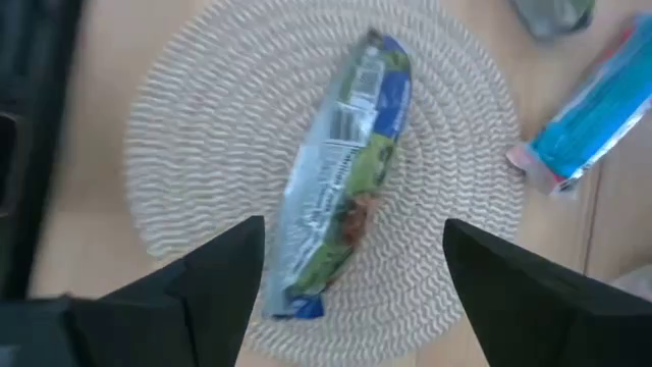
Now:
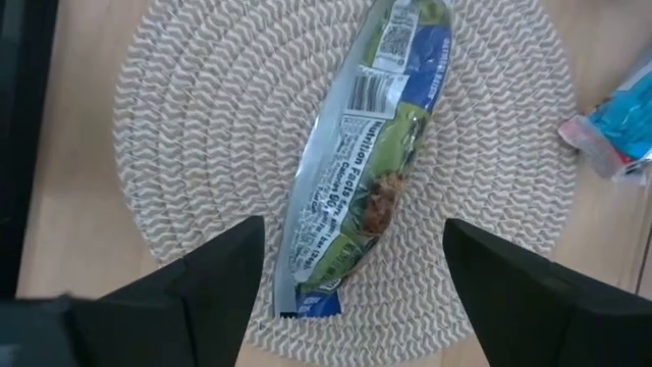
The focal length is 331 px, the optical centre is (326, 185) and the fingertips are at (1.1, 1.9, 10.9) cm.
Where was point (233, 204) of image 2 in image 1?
[230, 221]
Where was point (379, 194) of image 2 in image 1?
[355, 210]
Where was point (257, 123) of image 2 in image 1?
[250, 151]
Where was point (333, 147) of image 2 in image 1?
[316, 170]
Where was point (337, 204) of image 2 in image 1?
[320, 219]
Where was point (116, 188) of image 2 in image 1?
[126, 209]
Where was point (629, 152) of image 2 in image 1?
[560, 172]
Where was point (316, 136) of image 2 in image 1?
[301, 161]
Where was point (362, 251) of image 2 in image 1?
[341, 258]
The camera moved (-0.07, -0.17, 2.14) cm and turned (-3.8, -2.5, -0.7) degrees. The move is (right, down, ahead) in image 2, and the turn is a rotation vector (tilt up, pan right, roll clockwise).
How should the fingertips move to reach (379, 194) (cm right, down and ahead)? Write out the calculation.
Match in image 1: (355, 210)
Lens distortion: small
Without the rotation = (355, 210) rotated by (3.8, 2.5, 0.7) degrees = (369, 189)
Disparity in x = 369 − 379 = -10 px
Pixels from centre = 369 − 326 = 43 px
Depth = (focal length × move right − pixels from centre × move ahead) ÷ disparity = (331 × (-0.07) − 43 × 2.14) ÷ (-10) = (-23.17 − 92.02) ÷ (-10) = -115.19 ÷ (-10) = 11.5 cm
Right of the camera = (x − centre x) × depth ÷ focal length = (379 − 326) × 11.5 ÷ 331 = 1.8 cm
Down from the camera = (y − centre y) × depth ÷ focal length = (194 − 185) × 11.5 ÷ 331 = 0.3 cm
Offset = (right, down, depth) − fingertips = (1.8, 0.3, 11.5) − (1.1, 1.9, 10.9) = (0.7, -1.6, 0.6) cm
If I closed now, would that point be between the fingertips? maybe
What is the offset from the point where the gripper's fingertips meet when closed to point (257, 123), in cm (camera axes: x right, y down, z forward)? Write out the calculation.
Match in image 1: (250, 151)
Lens distortion: small
Without the rotation = (250, 151) rotated by (3.8, 2.5, 0.7) degrees = (265, 128)
Disparity in x = 265 − 257 = 8 px, too small to triangulate
Depth by eye ≈ 13.2 cm
Right of the camera = (x − centre x) × depth ÷ focal length = (257 − 326) × 13.2 ÷ 331 = -2.8 cm
Down from the camera = (y − centre y) × depth ÷ focal length = (123 − 185) × 13.2 ÷ 331 = -2.5 cm
Offset = (right, down, depth) − fingertips = (-2.8, -2.5, 13.2) − (1.1, 1.9, 10.9) = (-3.9, -4.4, 2.3) cm
If I closed now, would that point be between the fingertips? no
